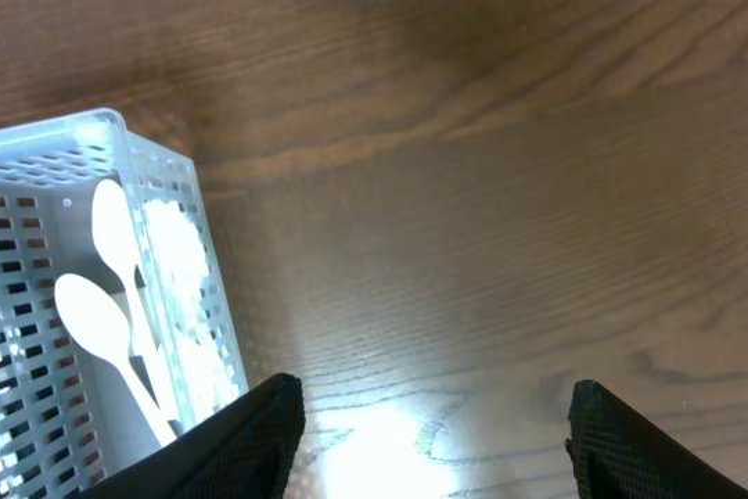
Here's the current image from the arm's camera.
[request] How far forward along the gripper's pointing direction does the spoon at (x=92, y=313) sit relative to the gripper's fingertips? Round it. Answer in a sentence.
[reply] The approach-axis offset between the TCP and the spoon at (x=92, y=313) is 7 in.
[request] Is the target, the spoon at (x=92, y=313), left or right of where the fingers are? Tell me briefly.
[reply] Measured against the claw, the spoon at (x=92, y=313) lies left.
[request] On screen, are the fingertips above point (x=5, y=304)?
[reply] No.
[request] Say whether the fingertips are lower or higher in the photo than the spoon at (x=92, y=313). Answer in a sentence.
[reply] In the photo, the fingertips appear lower than the spoon at (x=92, y=313).
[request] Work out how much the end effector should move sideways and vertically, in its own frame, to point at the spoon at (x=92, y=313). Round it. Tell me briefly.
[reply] Go 9 in to the left and 4 in down.
